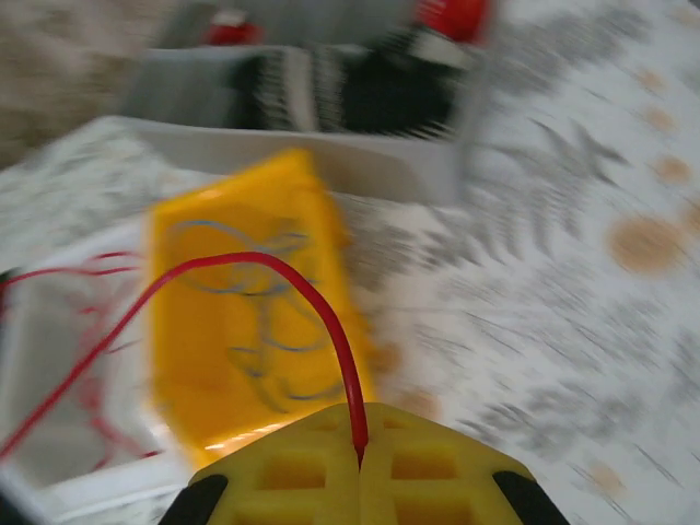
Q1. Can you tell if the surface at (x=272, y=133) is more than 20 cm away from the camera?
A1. yes

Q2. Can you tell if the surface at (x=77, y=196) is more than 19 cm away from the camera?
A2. yes

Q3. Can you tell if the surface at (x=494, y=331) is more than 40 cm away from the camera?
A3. no

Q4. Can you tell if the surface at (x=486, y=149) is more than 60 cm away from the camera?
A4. no

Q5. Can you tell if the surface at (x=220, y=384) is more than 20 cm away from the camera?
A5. yes

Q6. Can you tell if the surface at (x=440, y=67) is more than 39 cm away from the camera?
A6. no

